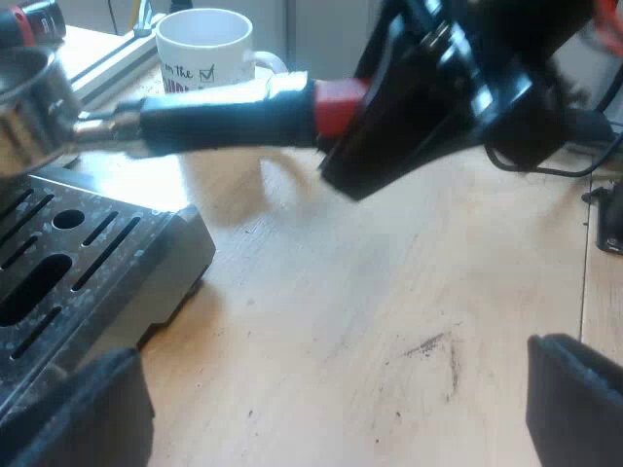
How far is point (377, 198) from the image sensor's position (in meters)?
0.486

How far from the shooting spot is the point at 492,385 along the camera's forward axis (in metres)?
0.357

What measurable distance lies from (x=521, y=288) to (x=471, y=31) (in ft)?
0.878

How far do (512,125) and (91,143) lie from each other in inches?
6.72

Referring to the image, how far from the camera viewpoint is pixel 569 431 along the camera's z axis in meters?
0.102

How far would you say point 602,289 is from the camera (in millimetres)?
422

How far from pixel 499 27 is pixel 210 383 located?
0.825ft

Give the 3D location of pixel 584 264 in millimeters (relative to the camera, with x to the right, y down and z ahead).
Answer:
(196, 12, 441)

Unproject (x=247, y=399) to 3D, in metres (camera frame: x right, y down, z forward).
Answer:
(-0.041, 0.087, 0.342)

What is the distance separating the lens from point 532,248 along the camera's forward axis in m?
0.451

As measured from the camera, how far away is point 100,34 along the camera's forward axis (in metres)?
0.693

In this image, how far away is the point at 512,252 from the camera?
0.447 m

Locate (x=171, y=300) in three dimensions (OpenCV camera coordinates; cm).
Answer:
(-9.3, 3.3, 37.3)

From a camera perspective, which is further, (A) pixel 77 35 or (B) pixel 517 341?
(A) pixel 77 35

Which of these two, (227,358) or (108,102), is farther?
(108,102)

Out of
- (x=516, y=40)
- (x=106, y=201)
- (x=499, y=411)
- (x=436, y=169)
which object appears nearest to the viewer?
(x=516, y=40)

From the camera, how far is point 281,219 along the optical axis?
0.462m

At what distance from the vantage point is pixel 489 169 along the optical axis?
52.5cm

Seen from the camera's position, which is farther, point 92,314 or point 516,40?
point 92,314

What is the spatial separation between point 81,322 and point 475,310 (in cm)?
24.7

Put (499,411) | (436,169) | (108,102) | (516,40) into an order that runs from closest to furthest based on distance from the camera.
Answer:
1. (516,40)
2. (499,411)
3. (436,169)
4. (108,102)

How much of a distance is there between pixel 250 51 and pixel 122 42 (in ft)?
0.701

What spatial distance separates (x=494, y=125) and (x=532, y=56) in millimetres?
39
